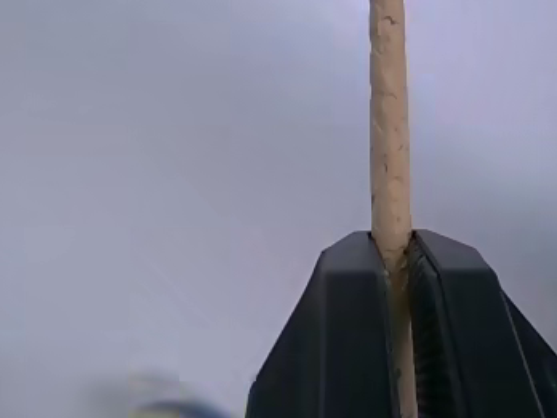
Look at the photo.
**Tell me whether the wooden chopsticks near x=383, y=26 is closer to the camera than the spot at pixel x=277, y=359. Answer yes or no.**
No

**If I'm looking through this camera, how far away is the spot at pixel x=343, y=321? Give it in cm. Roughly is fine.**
7 cm.

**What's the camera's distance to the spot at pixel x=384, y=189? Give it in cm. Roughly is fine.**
10 cm, roughly.

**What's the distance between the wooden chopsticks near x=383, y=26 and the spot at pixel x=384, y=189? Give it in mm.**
Around 27 mm, point to point.

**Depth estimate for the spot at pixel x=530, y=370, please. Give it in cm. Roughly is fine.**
Approximately 6 cm.

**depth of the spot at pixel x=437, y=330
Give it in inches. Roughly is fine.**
Maybe 3 in.

